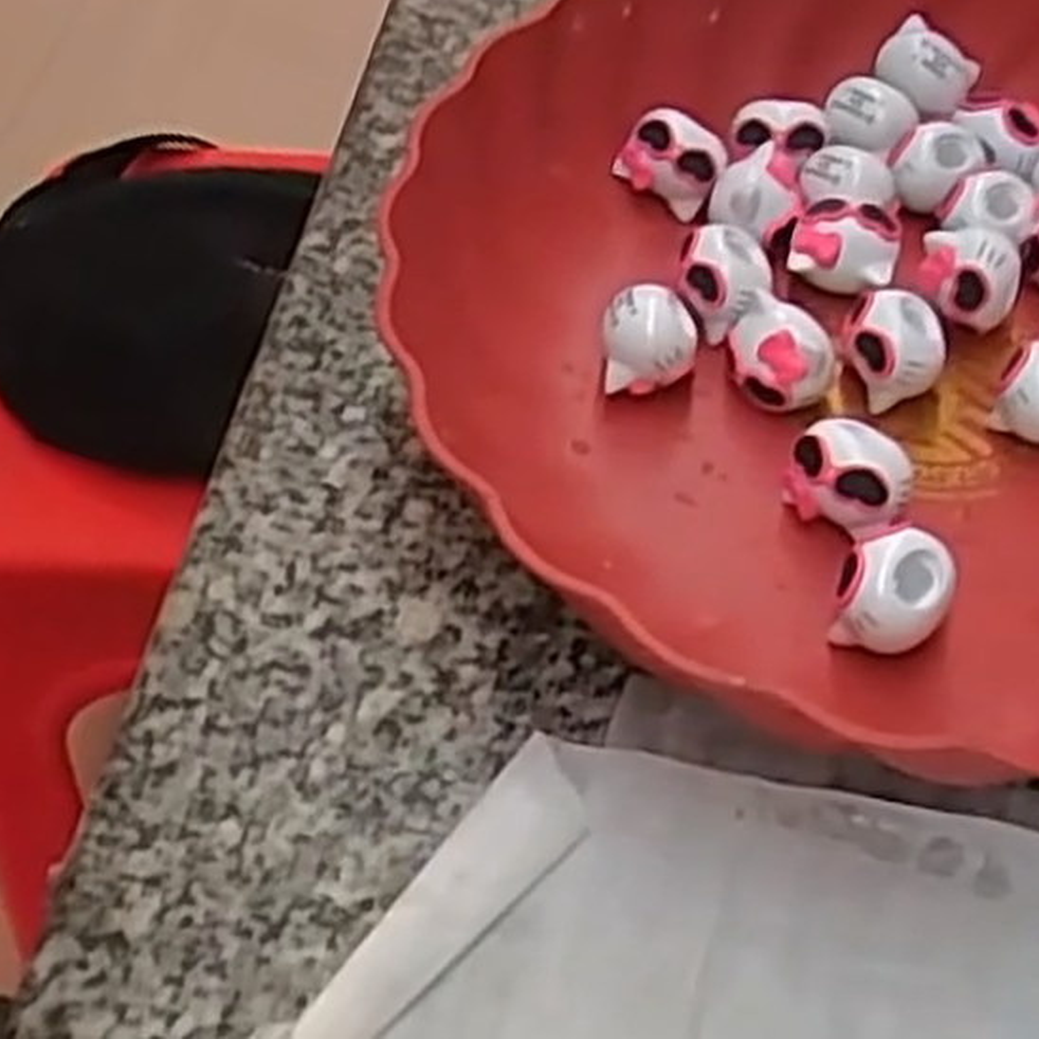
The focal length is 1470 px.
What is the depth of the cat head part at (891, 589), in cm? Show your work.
Edges: (909, 524), (879, 654)
True span ≈ 2.6 cm
Span in the image = √((909 − 879)² + (654 − 524)²) = 133 px
Distance from the camera = focal length × true span ÷ span in the image = 1470 × 2.6 ÷ 133 = 28.7 cm
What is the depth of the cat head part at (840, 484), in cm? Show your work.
Edges: (785, 476), (914, 476)
True span ≈ 2.7 cm
Span in the image = 914 − 785 = 129 px
Distance from the camera = focal length × true span ÷ span in the image = 1470 × 2.7 ÷ 129 = 30.8 cm
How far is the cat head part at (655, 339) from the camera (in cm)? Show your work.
Edges: (648, 282), (648, 394)
True span ≈ 2.6 cm
Span in the image = 394 − 282 = 112 px
Distance from the camera = focal length × true span ÷ span in the image = 1470 × 2.6 ÷ 112 = 34.1 cm
